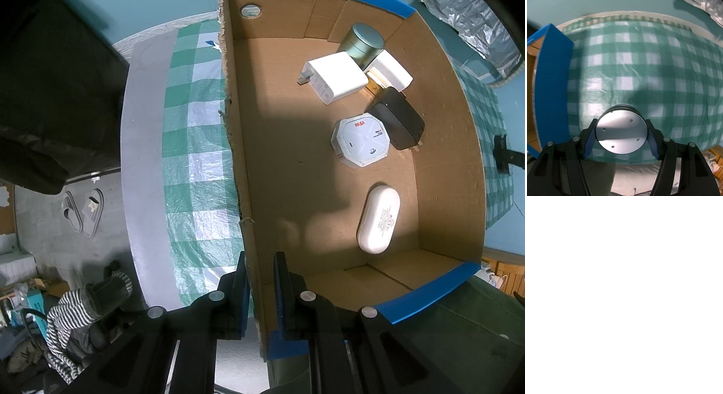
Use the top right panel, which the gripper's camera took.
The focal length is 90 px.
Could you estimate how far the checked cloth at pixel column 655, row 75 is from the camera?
About 0.200 metres.
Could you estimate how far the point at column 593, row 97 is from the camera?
About 0.207 metres.
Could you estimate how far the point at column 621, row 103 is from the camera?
About 0.205 metres.
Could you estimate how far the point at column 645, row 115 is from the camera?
About 0.203 metres.
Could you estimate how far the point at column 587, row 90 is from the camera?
About 0.208 metres.
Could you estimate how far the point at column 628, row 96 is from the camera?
About 0.204 metres.
